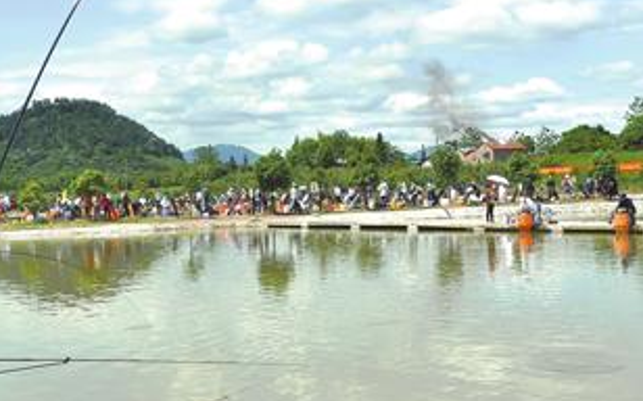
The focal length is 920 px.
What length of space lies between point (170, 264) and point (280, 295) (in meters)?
8.00

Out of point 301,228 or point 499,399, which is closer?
point 499,399

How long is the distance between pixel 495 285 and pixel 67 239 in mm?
22688

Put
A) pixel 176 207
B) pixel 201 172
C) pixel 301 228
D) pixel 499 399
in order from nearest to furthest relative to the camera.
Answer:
pixel 499 399, pixel 301 228, pixel 176 207, pixel 201 172

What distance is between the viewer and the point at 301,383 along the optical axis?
9.87 metres

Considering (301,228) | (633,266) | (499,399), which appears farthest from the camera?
(301,228)

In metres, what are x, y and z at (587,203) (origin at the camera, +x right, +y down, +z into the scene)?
(13.20, 0.16, 45.73)

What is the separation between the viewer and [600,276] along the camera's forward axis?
699 inches

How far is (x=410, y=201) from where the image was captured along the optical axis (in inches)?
1982

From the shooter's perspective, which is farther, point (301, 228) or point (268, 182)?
point (268, 182)

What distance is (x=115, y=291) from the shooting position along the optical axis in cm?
1883

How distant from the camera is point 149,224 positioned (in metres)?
39.2

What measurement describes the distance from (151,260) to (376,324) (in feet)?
45.3

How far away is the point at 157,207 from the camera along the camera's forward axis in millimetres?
47001

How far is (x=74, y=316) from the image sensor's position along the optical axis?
1545 centimetres

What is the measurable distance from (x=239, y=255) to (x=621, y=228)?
10.9m

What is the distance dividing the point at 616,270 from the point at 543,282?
2.26 metres

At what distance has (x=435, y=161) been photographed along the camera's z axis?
53126 millimetres

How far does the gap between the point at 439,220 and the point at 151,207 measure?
1760 centimetres

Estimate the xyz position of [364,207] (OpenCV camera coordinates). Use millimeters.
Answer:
(2308, 396, 49710)

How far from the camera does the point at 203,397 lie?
9.42 meters

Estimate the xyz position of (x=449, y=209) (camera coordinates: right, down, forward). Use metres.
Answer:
(6.25, 0.46, 44.90)
